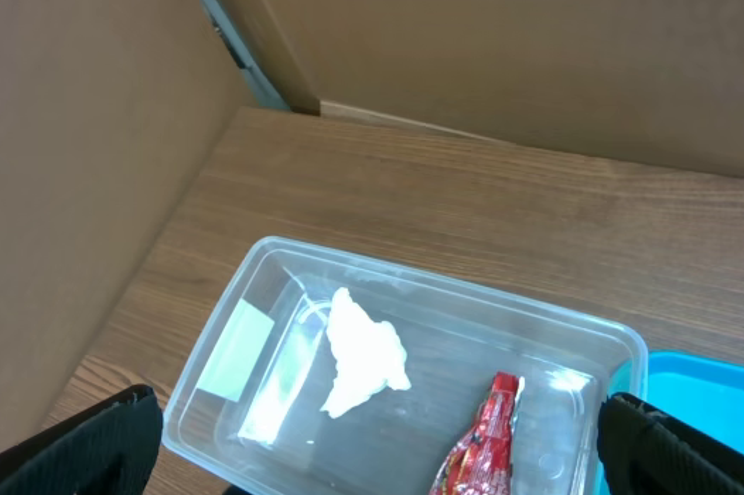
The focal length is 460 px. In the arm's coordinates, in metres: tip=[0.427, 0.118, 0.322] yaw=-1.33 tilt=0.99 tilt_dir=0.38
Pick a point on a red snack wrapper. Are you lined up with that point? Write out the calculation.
Red snack wrapper: at (475, 468)
Spot straight below the gripper: (460, 482)
Error right in the picture ≈ 0.012 m
Error up in the picture ≈ 0.010 m
Picture right, in the arm's axes = (cos(yaw), sin(yaw)) = (cos(-1.33), sin(-1.33)) = (0.238, -0.971)
Picture up, in the arm's axes = (-sin(yaw), cos(yaw)) = (0.971, 0.238)
Move = error right × picture right + error up × picture up = 0.012 × (0.238, -0.971) + 0.010 × (0.971, 0.238) = (0.013, -0.009) m
Target = tip + move = (0.427, 0.118) + (0.013, -0.009) = (0.440, 0.109) m
Distance to move = √(0.013² + (-0.009)²) = 0.016 m
Lined up (within 0.02 m)? 0.016 < 0.02, so yes
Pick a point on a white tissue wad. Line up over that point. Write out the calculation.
White tissue wad: at (367, 347)
Spot straight below the gripper: (460, 482)
Error right in the picture ≈ -0.071 m
Error up in the picture ≈ 0.104 m
Picture right, in the arm's axes = (cos(yaw), sin(yaw)) = (cos(-1.33), sin(-1.33)) = (0.238, -0.971)
Picture up, in the arm's axes = (-sin(yaw), cos(yaw)) = (0.971, 0.238)
Move = error right × picture right + error up × picture up = -0.071 × (0.238, -0.971) + 0.104 × (0.971, 0.238) = (0.084, 0.094) m
Target = tip + move = (0.427, 0.118) + (0.084, 0.094) = (0.511, 0.212) m
Distance to move = √(0.084² + 0.094²) = 0.126 m
Already lined up (within 0.02 m)? 0.126 ≥ 0.02, so no
